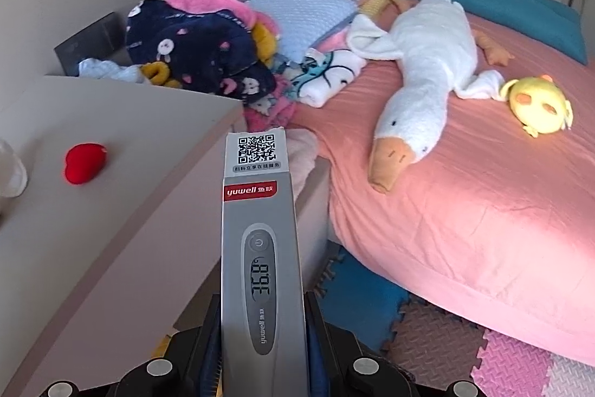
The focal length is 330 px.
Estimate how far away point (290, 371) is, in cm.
9.0
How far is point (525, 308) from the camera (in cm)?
64.2
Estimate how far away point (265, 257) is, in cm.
10.8
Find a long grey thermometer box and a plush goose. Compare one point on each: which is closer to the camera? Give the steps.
Long grey thermometer box: pixel (265, 367), depth ~ 9.1 cm
Plush goose: pixel (433, 44), depth ~ 68.9 cm
Compare the depths: 9.1 < 68.9
Answer: long grey thermometer box
